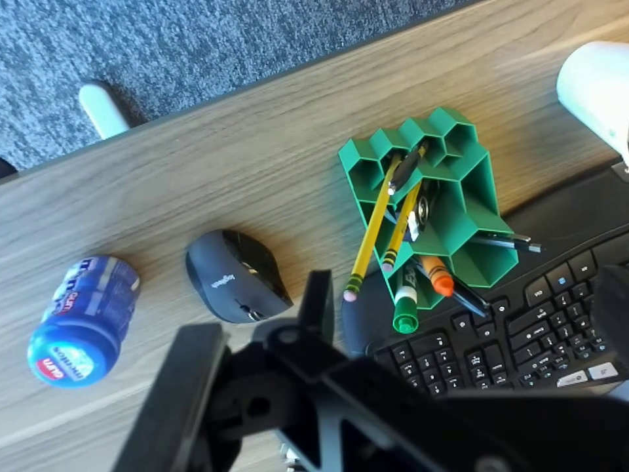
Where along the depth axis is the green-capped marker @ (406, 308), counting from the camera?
35.1 cm.
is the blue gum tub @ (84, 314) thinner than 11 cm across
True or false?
True.
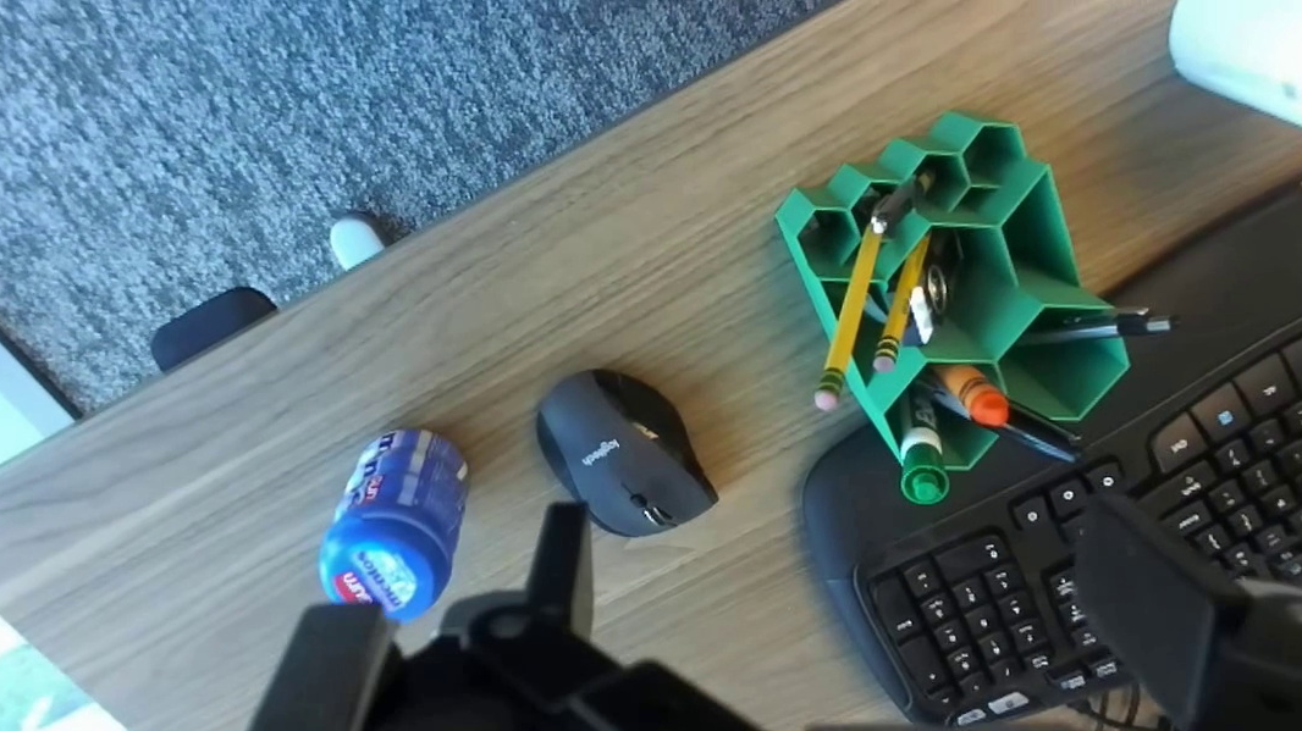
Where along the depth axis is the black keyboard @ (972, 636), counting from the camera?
49.4 cm.
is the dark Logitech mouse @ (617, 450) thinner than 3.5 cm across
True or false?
False.
